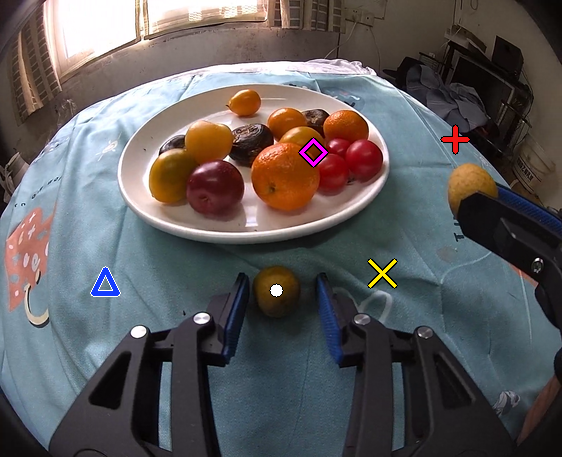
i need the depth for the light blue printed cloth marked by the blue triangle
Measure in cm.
11.5 centimetres
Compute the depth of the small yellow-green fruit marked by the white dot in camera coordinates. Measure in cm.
10.7 centimetres
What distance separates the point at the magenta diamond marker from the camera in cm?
16.2 centimetres
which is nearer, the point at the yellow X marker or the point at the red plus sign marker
The point at the yellow X marker
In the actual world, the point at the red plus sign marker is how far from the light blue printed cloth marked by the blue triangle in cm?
48.6 centimetres
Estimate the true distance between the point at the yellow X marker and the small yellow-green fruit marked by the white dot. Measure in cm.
7.1 centimetres
